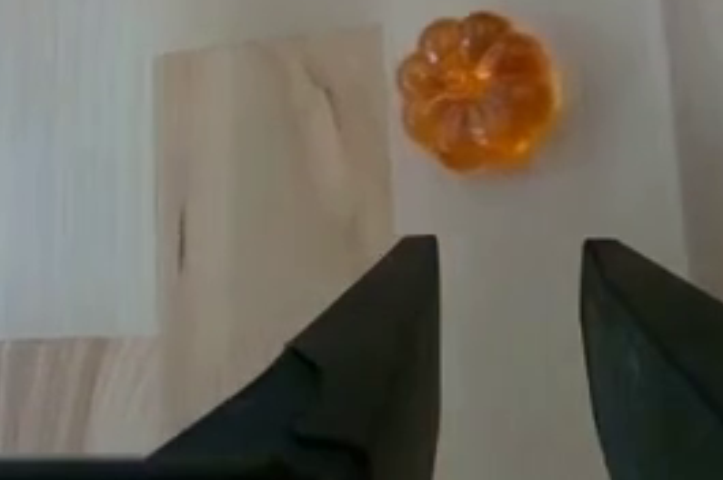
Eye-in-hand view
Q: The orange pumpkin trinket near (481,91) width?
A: 2.3 cm.
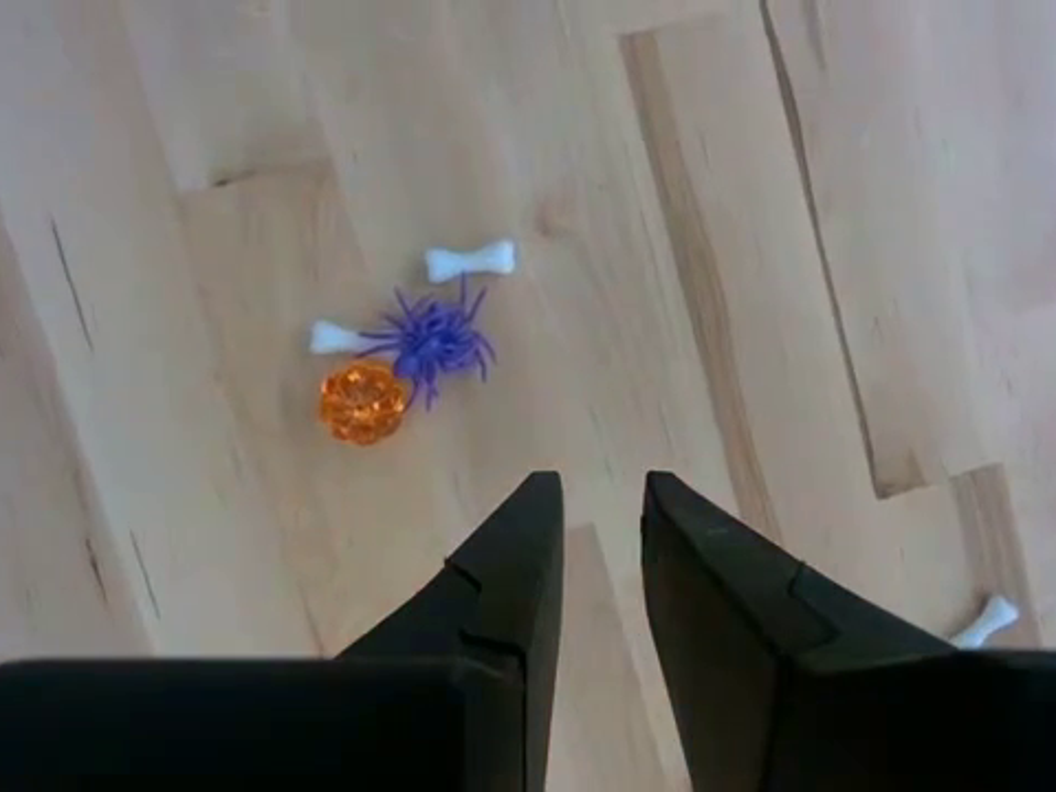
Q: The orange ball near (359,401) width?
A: 2.4 cm.
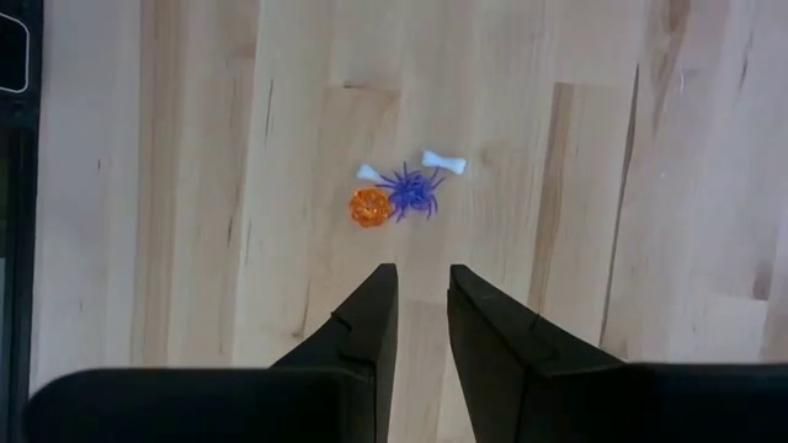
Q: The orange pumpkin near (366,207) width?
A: 2.4 cm.
